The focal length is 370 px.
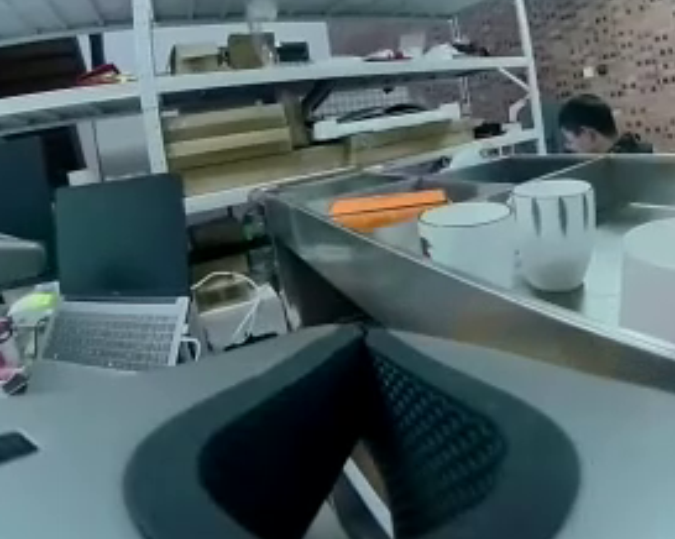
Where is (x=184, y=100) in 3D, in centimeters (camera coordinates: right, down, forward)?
(-60.3, -61.2, 127.6)

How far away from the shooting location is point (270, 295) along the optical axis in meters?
1.469

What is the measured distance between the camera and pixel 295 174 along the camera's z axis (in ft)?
4.534

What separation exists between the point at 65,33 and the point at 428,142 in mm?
1732

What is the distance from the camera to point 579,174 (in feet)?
1.493

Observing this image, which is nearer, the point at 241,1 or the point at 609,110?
the point at 609,110

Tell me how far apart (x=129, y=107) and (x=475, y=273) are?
1.594 metres

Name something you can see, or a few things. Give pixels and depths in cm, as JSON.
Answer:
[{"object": "mugs", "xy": [555, 236], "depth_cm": 28.5}]

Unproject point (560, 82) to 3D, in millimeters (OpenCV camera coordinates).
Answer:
(2177, -1678, 2914)

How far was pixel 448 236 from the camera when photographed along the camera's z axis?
260 millimetres

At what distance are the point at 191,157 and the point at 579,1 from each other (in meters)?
3.532

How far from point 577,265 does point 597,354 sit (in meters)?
0.185

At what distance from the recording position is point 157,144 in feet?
3.627

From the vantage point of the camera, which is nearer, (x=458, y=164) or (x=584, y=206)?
(x=584, y=206)

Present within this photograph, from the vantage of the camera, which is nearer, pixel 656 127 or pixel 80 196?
pixel 80 196

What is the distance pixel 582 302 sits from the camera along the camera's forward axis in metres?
0.283

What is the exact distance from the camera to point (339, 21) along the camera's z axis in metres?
1.786

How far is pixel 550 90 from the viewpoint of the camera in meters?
3.044
